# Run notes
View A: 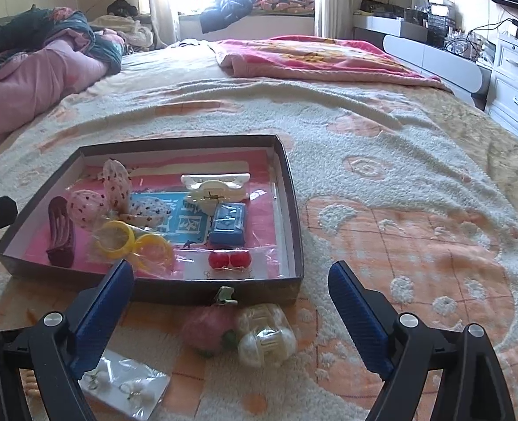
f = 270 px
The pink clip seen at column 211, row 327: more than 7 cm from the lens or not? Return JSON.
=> {"estimate": true}
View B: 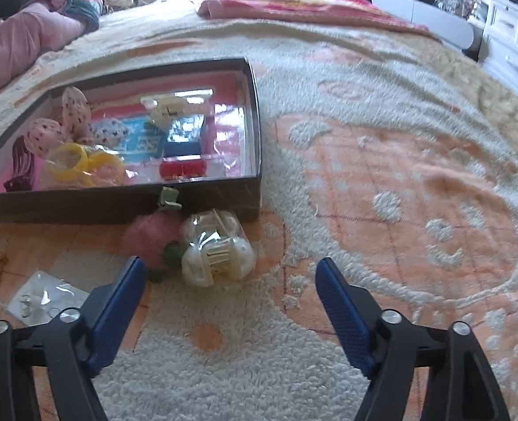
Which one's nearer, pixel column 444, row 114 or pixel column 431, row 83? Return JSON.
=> {"estimate": "pixel column 444, row 114"}
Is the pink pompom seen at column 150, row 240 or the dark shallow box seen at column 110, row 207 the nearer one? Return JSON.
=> {"estimate": "pink pompom"}
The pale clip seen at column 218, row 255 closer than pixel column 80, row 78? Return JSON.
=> {"estimate": true}
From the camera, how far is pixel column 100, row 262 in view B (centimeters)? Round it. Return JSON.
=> {"estimate_cm": 15}
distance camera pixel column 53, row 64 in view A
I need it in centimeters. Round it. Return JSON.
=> {"estimate_cm": 59}
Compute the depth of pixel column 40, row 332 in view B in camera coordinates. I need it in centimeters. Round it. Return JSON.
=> {"estimate_cm": 6}
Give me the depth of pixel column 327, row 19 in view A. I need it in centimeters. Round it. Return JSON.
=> {"estimate_cm": 212}
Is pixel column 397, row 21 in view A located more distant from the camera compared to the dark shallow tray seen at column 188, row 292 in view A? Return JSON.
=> {"estimate": true}
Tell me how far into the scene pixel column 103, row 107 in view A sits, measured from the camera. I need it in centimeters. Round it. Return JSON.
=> {"estimate_cm": 58}
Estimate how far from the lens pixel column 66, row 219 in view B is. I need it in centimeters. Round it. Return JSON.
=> {"estimate_cm": 17}
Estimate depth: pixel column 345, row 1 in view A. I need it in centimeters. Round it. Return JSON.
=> {"estimate_cm": 204}
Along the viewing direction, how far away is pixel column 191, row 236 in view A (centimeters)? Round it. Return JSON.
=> {"estimate_cm": 26}
